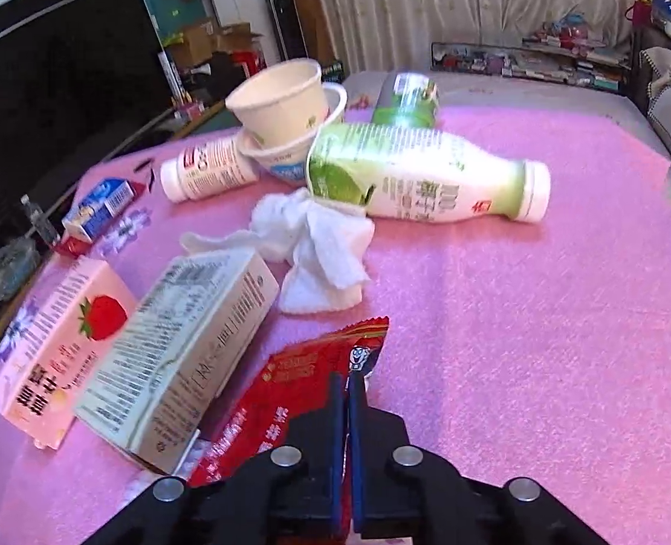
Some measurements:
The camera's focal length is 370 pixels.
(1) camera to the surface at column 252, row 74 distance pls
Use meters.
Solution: 2.03
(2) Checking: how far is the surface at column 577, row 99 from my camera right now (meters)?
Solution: 1.54
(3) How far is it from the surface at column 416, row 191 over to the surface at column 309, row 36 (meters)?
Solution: 2.58
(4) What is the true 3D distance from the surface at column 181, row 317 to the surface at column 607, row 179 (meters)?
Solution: 0.31
